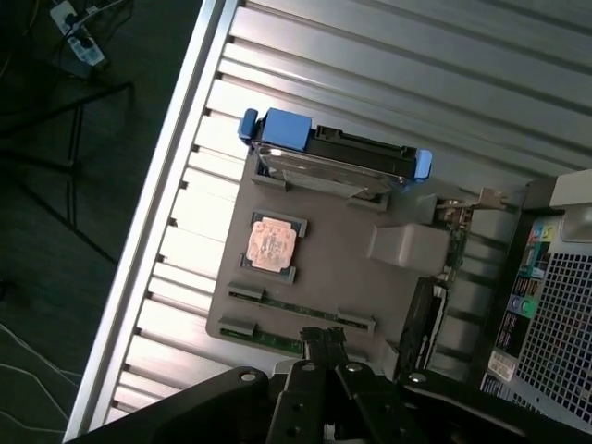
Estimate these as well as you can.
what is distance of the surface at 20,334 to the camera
around 124.3 cm
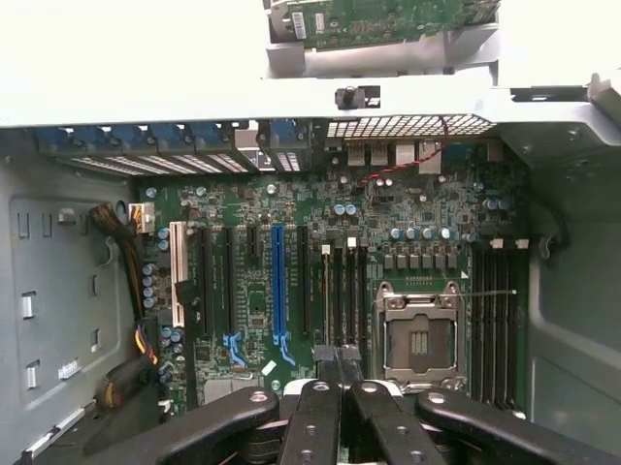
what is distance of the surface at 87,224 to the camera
around 25.9 cm
